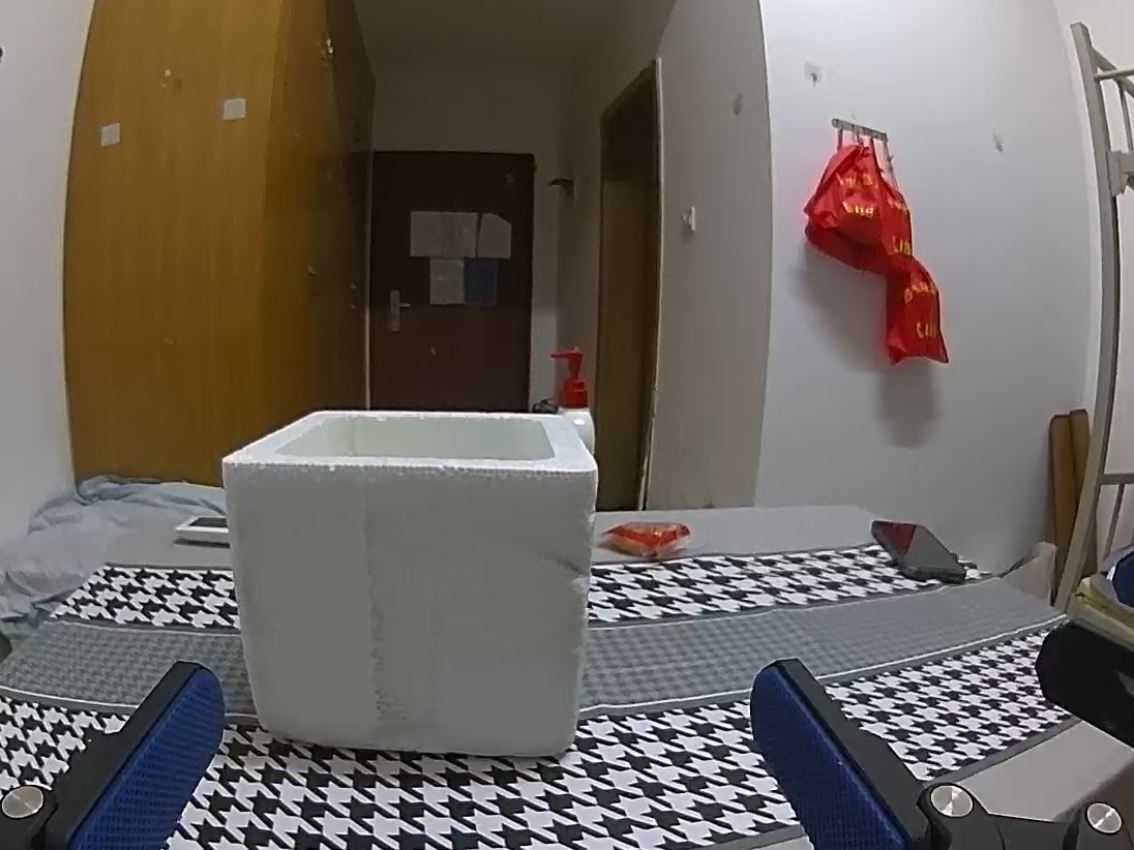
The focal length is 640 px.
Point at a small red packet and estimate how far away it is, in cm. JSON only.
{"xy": [645, 536], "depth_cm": 62.2}
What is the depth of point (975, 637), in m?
0.413
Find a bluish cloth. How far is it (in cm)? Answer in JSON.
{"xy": [65, 544], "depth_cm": 121.4}
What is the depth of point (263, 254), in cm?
145.4
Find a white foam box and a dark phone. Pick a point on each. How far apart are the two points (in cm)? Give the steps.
White foam box: at (413, 580), depth ≈ 29.7 cm
Dark phone: at (917, 550), depth ≈ 58.7 cm
Difference across the image ≈ 51.4 cm
Depth difference = 58.7 - 29.7 = 29.0 cm
Straight-line distance = sqrt(difference across the image^2 + depth difference^2) = sqrt(51.4^2 + 29.0^2) = 59.0 cm
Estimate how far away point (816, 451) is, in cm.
156.9
